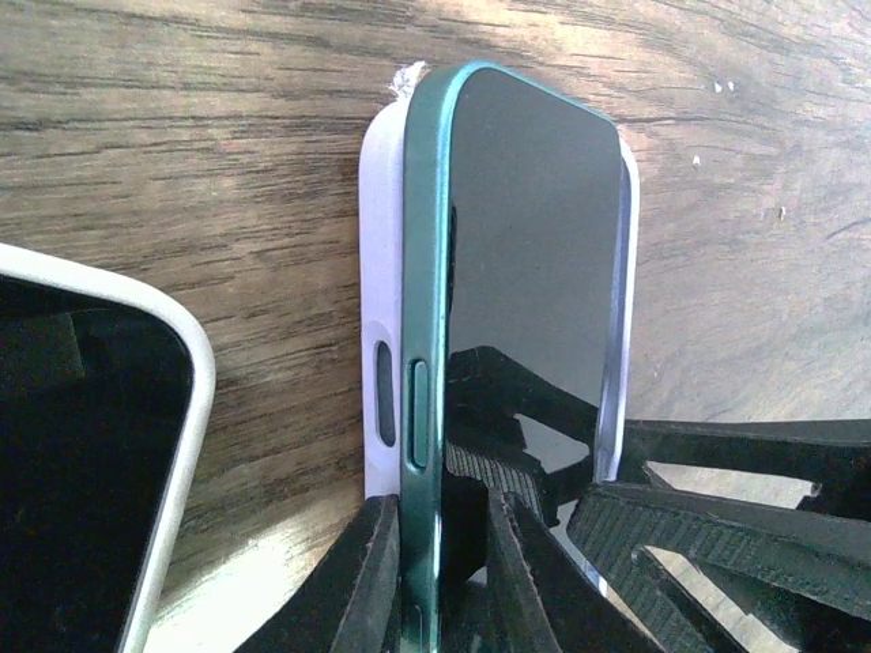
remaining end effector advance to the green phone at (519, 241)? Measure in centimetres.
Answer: About 2.4 centimetres
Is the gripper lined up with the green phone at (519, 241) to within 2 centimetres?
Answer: No
